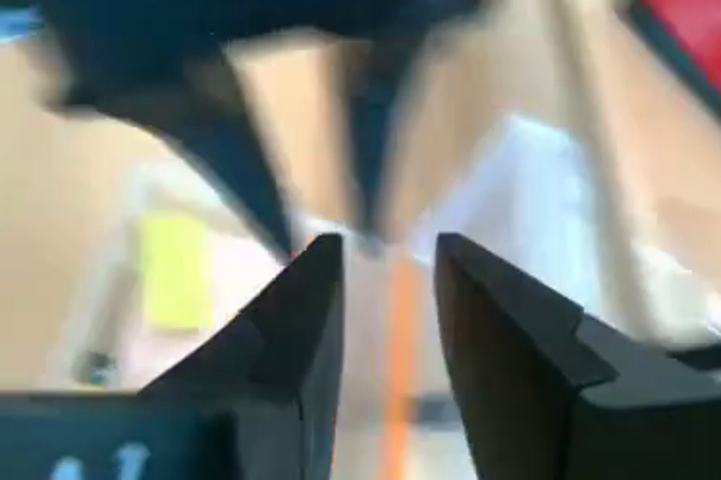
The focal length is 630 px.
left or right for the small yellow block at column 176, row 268 Left
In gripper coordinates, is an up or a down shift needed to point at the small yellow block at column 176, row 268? Down
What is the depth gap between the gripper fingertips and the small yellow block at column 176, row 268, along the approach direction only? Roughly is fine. 14 cm
